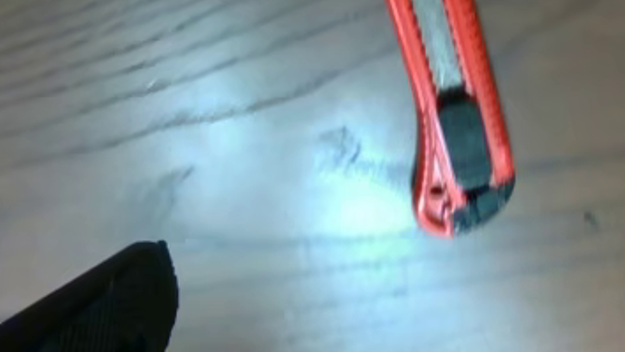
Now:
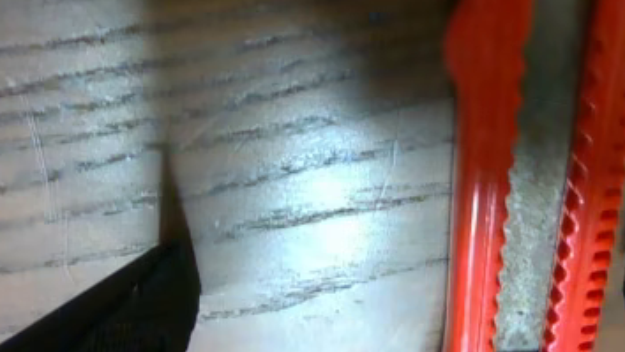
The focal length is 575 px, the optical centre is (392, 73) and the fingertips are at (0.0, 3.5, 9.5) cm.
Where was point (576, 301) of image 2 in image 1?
[466, 41]
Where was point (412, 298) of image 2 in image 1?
[380, 75]
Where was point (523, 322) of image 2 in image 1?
[447, 67]
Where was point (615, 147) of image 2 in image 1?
out of view
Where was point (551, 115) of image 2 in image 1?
out of view
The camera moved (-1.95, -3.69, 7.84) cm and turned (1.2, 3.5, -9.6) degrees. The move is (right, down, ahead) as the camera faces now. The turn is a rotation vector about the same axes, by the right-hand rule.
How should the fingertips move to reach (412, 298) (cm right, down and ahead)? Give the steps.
Match in image 1: (380, 75)
Lens distortion: small
Corrected for the turn = (380, 75) rotated by (-1.2, -3.5, 9.6) degrees = (344, 82)
Disparity in y = 82 - 298 = -216 px
Pixels from centre = 82 - 73 = 9 px
Depth = (focal length × move down - pixels from centre × move ahead) / disparity = (575 × (-3.69) - 9 × 7.84) / (-216) = (-2121.75 - 70.56) / (-216) = -2192.31 / (-216) = 10.1 cm
Right of the camera = (x - centre x) × depth / focal length = (412 - 392) × 10.1 / 575 = 0.4 cm
Down from the camera = (y - centre y) × depth / focal length = (298 - 73) × 10.1 / 575 = 4.0 cm
From the fingertips = (right, down, depth) - fingertips = (0.4, 4.0, 10.1) - (0.0, 3.5, 9.5) = (0.4, 0.5, 0.6) cm
Between the fingers? yes
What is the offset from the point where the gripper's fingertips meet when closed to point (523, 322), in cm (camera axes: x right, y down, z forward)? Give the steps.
Match in image 1: (447, 67)
Lens distortion: small
Corrected for the turn = (447, 67) rotated by (-1.2, -3.5, 9.6) degrees = (411, 85)
Disparity in y = 85 - 322 = -237 px
Pixels from centre = 85 - 73 = 12 px
Depth = (focal length × move down - pixels from centre × move ahead) / disparity = (575 × (-3.69) - 12 × 7.84) / (-237) = (-2121.75 - 94.08) / (-237) = -2215.83 / (-237) = 9.3 cm
Right of the camera = (x - centre x) × depth / focal length = (523 - 392) × 9.3 / 575 = 2.1 cm
Down from the camera = (y - centre y) × depth / focal length = (322 - 73) × 9.3 / 575 = 4.0 cm
From the fingertips = (right, down, depth) - fingertips = (2.1, 4.0, 9.3) - (0.0, 3.5, 9.5) = (2.1, 0.5, -0.2) cm
Between the fingers? maybe
